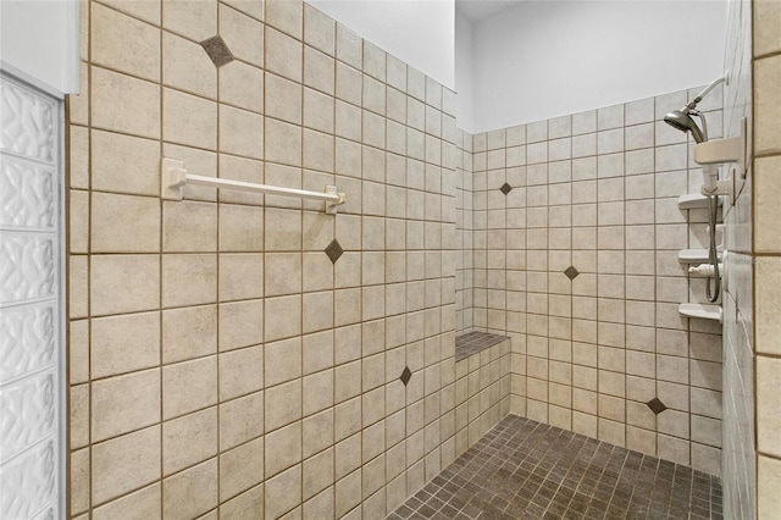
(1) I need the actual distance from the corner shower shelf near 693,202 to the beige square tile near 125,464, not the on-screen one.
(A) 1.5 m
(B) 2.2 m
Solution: B
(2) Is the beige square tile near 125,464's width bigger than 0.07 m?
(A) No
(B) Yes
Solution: B
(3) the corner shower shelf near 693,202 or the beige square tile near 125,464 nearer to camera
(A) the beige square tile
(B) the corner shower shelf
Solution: A
